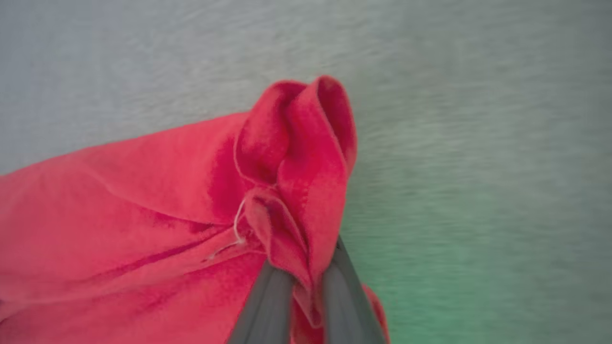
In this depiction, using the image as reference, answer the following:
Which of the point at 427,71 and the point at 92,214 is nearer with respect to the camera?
the point at 427,71

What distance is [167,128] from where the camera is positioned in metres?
0.14

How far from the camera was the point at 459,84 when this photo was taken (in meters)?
0.10

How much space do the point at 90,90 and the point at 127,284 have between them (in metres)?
0.14

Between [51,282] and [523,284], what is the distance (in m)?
0.27

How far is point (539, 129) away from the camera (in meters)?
0.09

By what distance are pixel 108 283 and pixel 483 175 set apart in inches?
8.32

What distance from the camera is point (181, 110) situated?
0.460 ft

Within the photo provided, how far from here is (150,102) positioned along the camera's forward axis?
147 millimetres

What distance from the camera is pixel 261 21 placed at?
13.3 centimetres

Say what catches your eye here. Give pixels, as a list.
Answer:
- garment [143,190]

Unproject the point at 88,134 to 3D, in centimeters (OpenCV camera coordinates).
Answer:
(-15.4, -2.7, 16.1)

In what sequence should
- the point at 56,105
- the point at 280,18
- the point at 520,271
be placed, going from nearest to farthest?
the point at 520,271 → the point at 280,18 → the point at 56,105

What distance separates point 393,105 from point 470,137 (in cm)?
3.6

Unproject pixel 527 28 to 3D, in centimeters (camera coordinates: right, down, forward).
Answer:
(10.0, -6.5, 9.8)

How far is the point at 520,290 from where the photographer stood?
3.66 inches

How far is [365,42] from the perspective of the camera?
116mm

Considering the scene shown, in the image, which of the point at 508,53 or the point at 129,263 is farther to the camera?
the point at 129,263
